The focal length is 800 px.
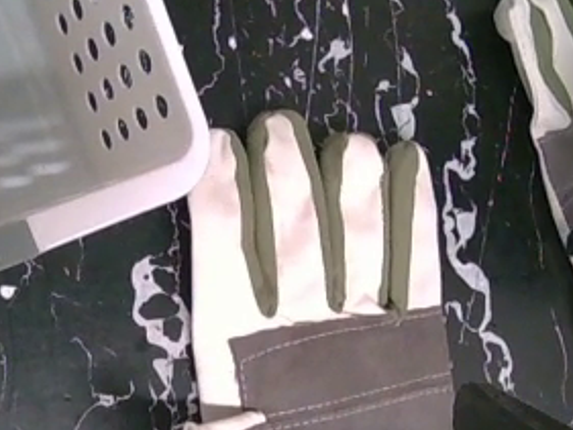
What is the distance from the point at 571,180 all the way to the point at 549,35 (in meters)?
0.077

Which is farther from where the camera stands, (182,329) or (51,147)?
(182,329)

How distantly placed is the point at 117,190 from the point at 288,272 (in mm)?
126

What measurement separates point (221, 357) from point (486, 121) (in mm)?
200

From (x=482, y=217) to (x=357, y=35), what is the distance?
0.372ft

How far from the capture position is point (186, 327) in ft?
1.083

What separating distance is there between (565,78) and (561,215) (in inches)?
2.86

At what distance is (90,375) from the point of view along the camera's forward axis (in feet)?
1.003

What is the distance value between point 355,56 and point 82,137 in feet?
0.484

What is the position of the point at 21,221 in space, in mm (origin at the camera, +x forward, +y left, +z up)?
(217, 73, -2)

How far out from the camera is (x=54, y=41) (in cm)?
30.3

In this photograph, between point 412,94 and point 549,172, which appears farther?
point 549,172

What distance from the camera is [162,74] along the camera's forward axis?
9.93 inches

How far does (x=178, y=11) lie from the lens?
0.348 metres

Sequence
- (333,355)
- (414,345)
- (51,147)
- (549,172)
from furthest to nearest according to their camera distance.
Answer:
(549,172) → (414,345) → (333,355) → (51,147)

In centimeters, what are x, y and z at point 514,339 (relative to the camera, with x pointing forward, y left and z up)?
(42.7, -12.0, -6.6)

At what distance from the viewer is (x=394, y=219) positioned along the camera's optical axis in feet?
1.235

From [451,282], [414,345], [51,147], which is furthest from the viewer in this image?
[451,282]

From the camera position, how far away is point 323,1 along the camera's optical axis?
38.9 cm

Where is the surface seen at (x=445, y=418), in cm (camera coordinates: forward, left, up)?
(38.3, -7.6, -9.8)

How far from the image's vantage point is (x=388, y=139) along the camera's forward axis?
1.310ft

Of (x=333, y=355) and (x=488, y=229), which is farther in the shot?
(x=488, y=229)

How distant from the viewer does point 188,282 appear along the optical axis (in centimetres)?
33.4
